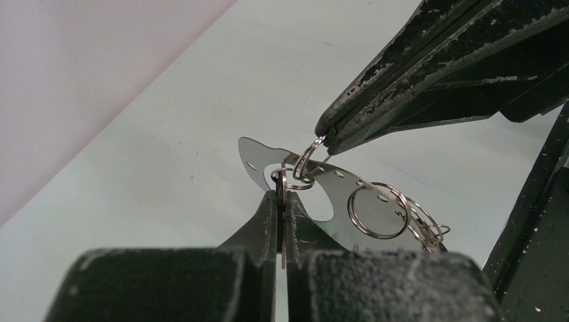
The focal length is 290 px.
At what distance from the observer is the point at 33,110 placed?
0.52 m

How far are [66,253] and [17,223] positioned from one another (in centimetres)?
15.5

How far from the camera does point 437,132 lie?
0.44m

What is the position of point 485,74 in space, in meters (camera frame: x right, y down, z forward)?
(0.064, -0.028, 0.092)

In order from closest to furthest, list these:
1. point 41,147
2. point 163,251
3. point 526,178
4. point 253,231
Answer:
point 163,251
point 253,231
point 526,178
point 41,147

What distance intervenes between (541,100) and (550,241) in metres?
0.33

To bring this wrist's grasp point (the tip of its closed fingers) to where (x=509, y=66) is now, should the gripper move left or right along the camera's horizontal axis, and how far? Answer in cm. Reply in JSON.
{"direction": "right", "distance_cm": 7.5}

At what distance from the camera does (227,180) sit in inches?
19.05

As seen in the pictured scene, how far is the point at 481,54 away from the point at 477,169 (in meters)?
0.39

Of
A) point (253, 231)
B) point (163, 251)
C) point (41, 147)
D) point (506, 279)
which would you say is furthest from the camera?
point (41, 147)

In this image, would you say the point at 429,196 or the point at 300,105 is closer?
the point at 429,196

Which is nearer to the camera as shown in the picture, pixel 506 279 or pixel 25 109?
pixel 506 279

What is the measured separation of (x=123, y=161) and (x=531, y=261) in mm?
655

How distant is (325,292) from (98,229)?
1.906ft

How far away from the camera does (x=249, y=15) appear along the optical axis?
68.9 cm

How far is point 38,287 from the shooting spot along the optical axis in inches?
18.48

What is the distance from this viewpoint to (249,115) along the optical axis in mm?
540

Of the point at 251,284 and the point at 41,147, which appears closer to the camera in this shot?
the point at 251,284

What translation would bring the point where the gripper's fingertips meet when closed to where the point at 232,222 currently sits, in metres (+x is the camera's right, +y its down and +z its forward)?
(-0.082, 0.075, 0.296)

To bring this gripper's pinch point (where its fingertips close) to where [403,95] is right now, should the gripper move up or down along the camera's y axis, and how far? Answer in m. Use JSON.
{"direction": "up", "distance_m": 0.038}

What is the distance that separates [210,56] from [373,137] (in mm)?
621

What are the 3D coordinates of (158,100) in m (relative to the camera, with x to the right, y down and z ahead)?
(-0.276, -0.130, 0.620)

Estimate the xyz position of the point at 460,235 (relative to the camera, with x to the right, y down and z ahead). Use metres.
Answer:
(0.222, 0.095, 0.365)

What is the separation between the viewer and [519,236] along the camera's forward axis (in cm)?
35.0

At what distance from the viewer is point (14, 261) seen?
505 mm

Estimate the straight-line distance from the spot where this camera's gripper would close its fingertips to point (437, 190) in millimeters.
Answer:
326

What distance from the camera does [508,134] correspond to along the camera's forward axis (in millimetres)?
412
